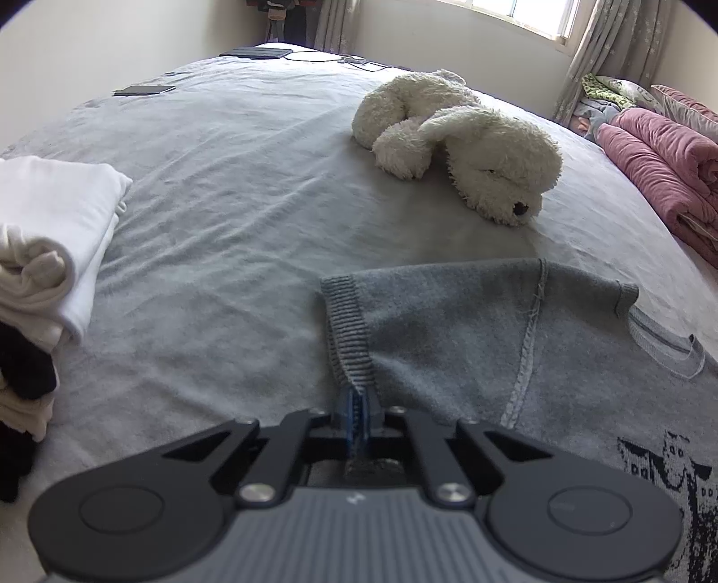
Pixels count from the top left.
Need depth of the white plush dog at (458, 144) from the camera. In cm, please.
I'd estimate 30.4 centimetres.
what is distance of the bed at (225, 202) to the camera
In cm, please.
I'd say 26.7 centimetres.
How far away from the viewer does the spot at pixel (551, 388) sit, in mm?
Roughly 187 millimetres.
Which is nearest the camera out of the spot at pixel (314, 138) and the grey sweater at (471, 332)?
Closer: the grey sweater at (471, 332)
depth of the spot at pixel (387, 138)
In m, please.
About 0.332 metres from the camera.
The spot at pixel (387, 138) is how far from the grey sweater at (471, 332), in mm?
Straight line: 246 millimetres.
